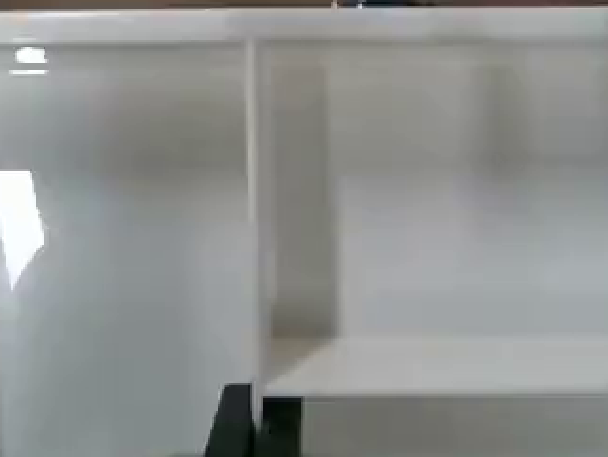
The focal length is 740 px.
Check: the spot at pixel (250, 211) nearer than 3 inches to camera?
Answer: No
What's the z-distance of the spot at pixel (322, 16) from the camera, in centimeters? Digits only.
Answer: 14.3
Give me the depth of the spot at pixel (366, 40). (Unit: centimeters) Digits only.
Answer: 14.3
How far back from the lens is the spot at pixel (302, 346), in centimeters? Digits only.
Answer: 17.2
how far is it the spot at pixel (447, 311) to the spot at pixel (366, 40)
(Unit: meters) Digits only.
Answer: 0.068
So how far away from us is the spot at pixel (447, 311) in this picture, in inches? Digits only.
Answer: 6.8
